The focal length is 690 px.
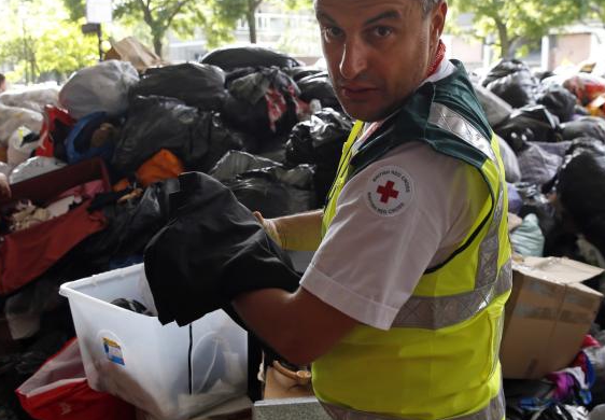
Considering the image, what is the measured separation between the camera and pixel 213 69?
4345mm

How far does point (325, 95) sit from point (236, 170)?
0.97m

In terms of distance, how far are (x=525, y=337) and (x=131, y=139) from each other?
240cm

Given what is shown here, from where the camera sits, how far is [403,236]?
92cm

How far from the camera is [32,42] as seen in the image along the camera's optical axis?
2679 centimetres

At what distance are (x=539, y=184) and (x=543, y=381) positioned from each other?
1.96 metres

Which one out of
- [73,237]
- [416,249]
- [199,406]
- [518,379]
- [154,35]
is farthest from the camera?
[154,35]

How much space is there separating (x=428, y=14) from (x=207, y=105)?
10.6 ft

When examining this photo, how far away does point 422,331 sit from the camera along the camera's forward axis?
3.35 feet

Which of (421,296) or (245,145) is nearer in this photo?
(421,296)

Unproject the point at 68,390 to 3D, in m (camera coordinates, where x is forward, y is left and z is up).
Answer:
(2.56, 0.86, -0.67)

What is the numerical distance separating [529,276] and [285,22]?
3789 cm

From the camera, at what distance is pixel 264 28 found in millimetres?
43425

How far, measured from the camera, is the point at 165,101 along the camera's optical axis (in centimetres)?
407

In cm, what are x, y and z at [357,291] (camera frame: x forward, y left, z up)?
(92, -8, -11)

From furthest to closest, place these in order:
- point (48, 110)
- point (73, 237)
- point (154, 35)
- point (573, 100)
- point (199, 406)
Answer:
1. point (154, 35)
2. point (573, 100)
3. point (48, 110)
4. point (73, 237)
5. point (199, 406)

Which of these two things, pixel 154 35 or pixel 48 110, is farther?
pixel 154 35

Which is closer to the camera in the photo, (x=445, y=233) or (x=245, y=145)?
(x=445, y=233)

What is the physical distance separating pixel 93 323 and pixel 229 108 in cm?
208

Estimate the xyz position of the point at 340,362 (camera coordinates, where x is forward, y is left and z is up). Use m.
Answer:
(1.08, -0.06, -0.24)

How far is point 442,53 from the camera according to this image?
1177mm

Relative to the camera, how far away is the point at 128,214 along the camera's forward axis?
11.8 ft

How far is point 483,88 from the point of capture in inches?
221
